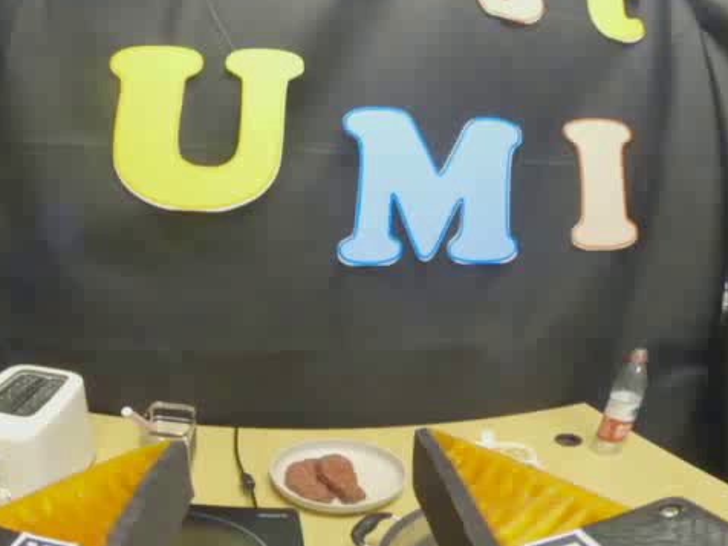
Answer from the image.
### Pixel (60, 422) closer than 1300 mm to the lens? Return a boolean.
True

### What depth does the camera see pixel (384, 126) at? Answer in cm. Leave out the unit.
89.9

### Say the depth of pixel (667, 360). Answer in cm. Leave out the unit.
113.8

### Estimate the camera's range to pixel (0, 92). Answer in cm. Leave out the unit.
69.9

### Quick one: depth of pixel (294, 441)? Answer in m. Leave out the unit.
0.860

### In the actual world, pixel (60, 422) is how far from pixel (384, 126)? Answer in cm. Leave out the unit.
80.0

